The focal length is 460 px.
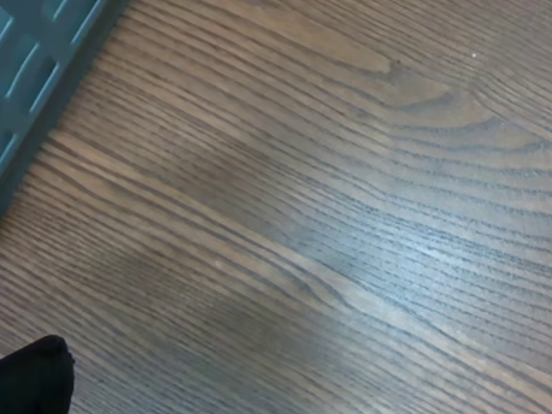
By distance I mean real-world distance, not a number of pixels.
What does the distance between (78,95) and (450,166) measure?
0.688ft

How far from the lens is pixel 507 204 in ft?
0.823

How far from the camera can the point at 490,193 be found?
252mm

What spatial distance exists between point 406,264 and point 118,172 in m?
0.164

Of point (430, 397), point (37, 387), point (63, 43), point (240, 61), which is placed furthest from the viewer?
point (240, 61)

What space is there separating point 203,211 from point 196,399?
9.7 centimetres

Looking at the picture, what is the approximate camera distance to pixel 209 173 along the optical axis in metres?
0.254

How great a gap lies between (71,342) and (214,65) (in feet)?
0.543

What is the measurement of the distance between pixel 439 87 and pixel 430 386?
166mm

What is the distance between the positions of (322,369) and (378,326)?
0.037 m

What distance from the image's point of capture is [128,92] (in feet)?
0.849

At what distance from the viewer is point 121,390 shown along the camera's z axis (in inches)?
9.52

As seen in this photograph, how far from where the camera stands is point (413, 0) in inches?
10.43

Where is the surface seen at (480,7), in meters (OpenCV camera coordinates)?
(0.122, -0.119, 0.264)

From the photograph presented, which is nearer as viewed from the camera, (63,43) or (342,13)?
(63,43)

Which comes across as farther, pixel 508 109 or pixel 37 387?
pixel 508 109

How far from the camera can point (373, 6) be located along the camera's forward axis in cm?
26.5

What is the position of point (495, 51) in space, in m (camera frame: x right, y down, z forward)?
(0.130, -0.092, 0.261)

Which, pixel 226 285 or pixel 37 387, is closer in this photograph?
pixel 37 387

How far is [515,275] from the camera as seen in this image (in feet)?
0.809

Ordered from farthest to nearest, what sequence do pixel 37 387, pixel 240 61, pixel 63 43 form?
pixel 240 61
pixel 63 43
pixel 37 387

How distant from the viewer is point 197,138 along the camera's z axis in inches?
10.09

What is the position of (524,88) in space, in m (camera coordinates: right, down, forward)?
(0.146, -0.069, 0.259)
